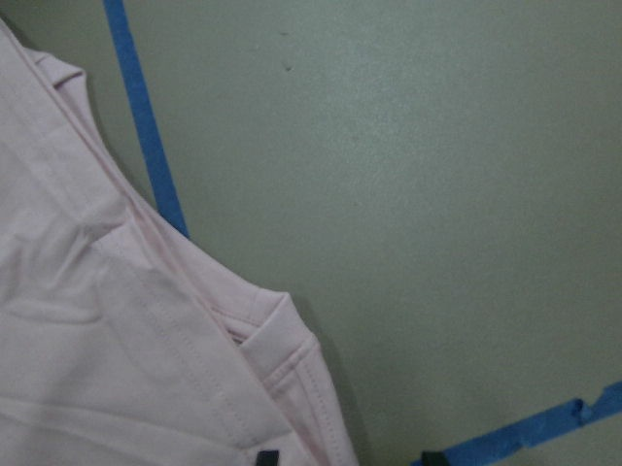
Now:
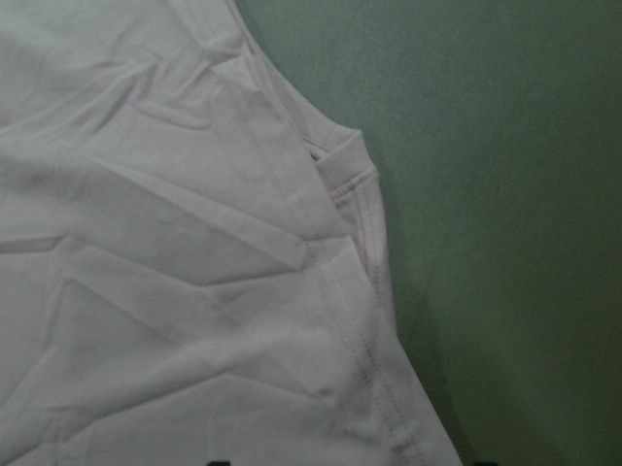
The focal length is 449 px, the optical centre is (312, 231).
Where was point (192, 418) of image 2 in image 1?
out of view
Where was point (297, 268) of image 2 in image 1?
out of view
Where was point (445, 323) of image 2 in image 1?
out of view
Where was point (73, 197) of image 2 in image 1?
out of view
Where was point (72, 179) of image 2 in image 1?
out of view
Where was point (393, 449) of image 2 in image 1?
out of view
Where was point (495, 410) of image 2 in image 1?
out of view
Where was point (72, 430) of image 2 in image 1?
out of view
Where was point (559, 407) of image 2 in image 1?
out of view
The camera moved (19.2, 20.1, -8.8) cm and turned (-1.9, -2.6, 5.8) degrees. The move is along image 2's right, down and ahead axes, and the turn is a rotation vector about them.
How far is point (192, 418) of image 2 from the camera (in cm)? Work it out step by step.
Match in image 1: out of view, so can't triangulate
Depth by eye ≈ 19.2 cm
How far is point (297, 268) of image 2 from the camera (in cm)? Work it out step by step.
Match in image 1: out of view, so can't triangulate
Depth by eye ≈ 20.4 cm
